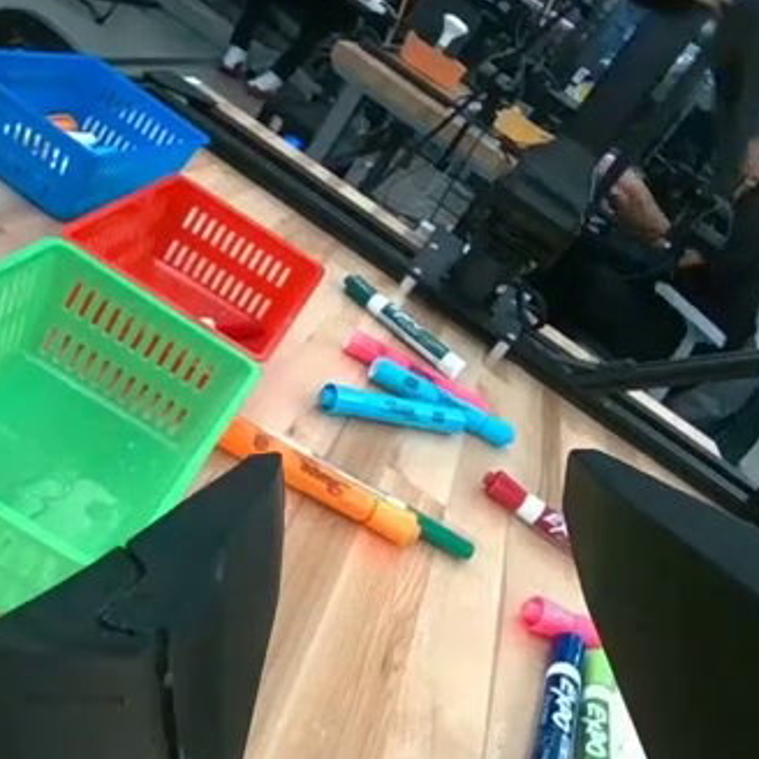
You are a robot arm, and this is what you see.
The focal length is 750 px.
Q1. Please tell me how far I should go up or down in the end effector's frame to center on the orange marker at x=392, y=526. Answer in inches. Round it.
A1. 6 down

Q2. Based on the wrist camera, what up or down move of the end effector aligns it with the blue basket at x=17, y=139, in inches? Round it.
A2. 1 up

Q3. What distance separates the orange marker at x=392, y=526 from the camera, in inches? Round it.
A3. 15

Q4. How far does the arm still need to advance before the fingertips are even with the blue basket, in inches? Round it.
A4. 14

